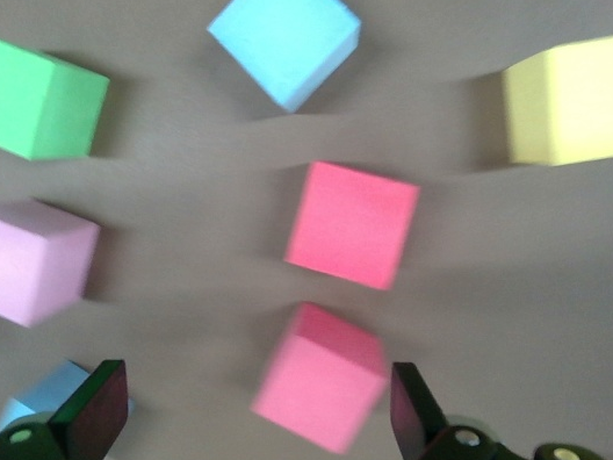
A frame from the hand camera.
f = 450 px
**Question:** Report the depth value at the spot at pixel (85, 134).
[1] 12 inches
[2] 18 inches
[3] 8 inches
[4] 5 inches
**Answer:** [1] 12 inches

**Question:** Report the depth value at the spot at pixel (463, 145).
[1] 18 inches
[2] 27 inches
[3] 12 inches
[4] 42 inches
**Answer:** [3] 12 inches

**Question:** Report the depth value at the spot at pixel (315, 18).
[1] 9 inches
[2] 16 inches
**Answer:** [1] 9 inches

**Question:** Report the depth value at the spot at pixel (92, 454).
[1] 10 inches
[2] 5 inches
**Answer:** [2] 5 inches

